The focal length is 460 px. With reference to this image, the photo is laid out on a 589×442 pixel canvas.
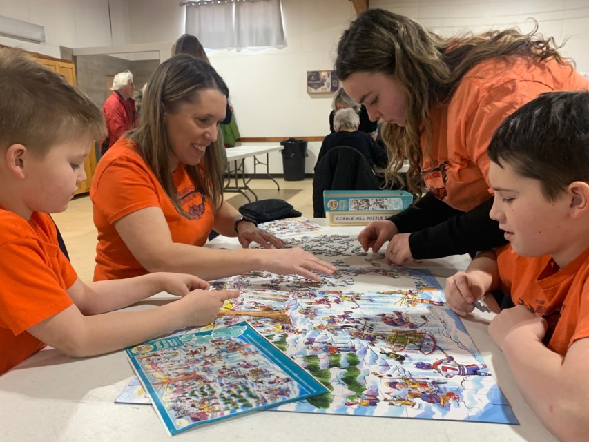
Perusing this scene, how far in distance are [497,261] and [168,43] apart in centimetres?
575

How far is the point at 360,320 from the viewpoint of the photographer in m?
0.94

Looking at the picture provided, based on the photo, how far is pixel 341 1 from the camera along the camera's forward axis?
7031 millimetres

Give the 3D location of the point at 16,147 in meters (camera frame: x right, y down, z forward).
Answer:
(-0.46, -0.12, 0.77)

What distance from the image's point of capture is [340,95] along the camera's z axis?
377cm

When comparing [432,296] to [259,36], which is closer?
[432,296]

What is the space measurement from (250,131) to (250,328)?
7161mm

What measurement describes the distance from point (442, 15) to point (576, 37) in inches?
71.8

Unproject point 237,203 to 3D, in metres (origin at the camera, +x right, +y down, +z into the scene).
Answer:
(-0.74, -0.23, 5.97)

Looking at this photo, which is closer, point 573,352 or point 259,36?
point 573,352

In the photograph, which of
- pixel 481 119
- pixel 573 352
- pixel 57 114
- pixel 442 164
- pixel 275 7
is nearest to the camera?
pixel 573 352

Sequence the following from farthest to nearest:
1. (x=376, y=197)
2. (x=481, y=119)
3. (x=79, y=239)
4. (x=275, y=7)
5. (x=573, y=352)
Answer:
(x=275, y=7) > (x=79, y=239) > (x=376, y=197) > (x=481, y=119) > (x=573, y=352)

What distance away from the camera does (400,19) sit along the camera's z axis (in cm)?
117

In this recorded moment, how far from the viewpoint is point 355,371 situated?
748 millimetres

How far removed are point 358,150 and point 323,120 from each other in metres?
4.67

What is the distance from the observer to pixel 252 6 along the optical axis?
730 cm

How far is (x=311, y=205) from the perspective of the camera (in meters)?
5.54

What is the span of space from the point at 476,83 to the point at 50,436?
104 cm

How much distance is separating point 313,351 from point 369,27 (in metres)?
0.82

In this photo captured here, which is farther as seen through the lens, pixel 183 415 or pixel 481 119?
pixel 481 119

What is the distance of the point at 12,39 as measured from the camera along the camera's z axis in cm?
556

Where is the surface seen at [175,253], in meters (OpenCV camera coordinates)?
(-0.30, 0.08, 1.18)

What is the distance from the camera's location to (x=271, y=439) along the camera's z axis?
0.60 meters
